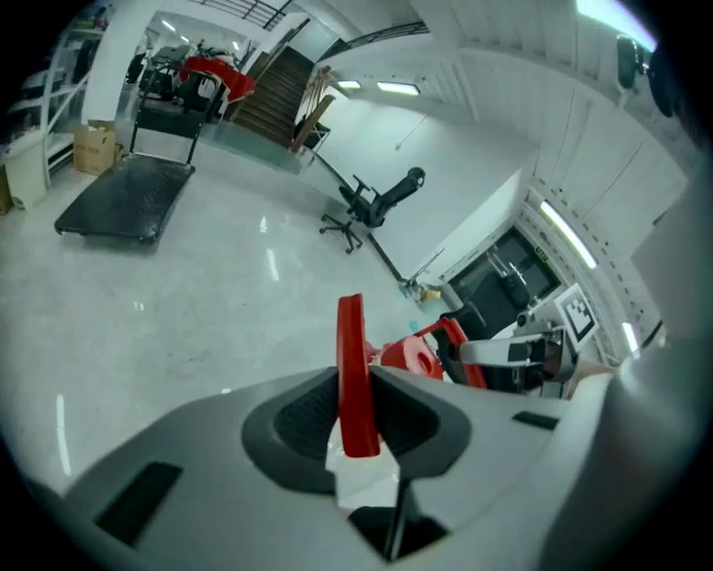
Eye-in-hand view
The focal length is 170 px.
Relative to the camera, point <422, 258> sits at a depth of 7 feet.
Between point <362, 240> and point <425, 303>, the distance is 5 feet.
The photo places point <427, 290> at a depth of 8 feet.
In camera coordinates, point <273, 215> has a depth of 5 feet.
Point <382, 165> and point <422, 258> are 7 feet apart.
